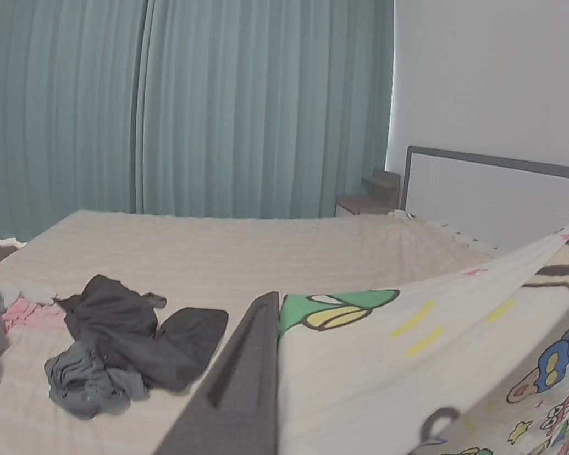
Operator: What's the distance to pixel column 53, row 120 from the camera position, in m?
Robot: Maybe 1.447 m.
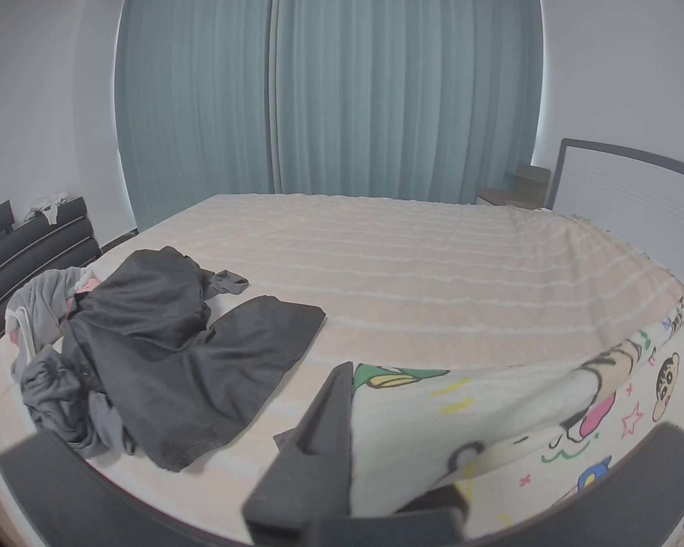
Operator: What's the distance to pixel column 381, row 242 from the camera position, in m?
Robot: Maybe 0.614 m.
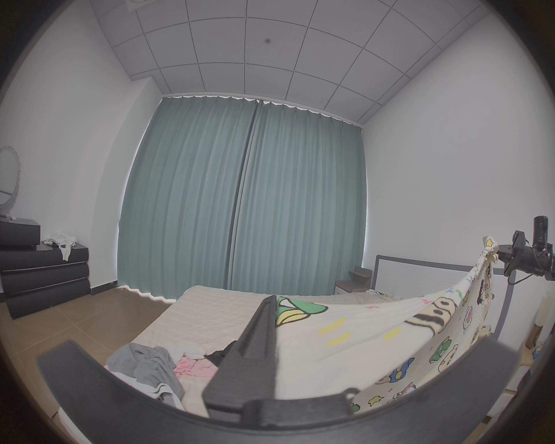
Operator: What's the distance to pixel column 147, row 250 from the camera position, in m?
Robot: Maybe 1.482 m.
